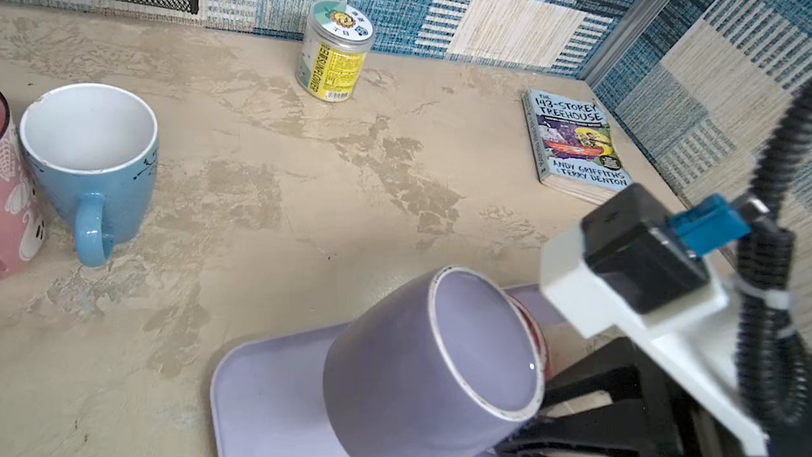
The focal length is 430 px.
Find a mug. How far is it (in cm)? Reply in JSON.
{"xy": [401, 394], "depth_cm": 19.7}
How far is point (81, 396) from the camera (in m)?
0.294
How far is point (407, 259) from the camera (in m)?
0.455
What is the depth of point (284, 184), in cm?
46.1
